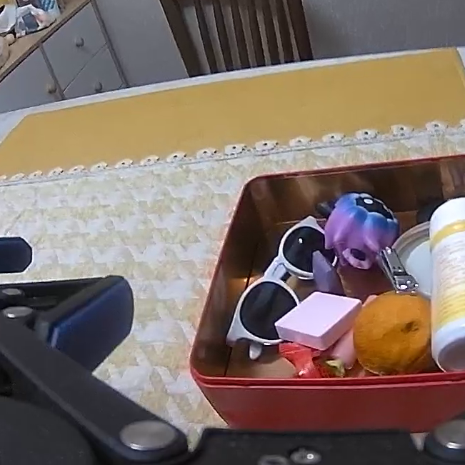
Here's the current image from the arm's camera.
Q1. Between the purple toy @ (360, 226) and the image centre, which has the smaller pixel x-coordinate, the centre or the object?
A1. the centre

Q2. Measuring x from the photo's centre, increasing to the right, is the purple toy's horizontal error negative or positive?
A2. positive

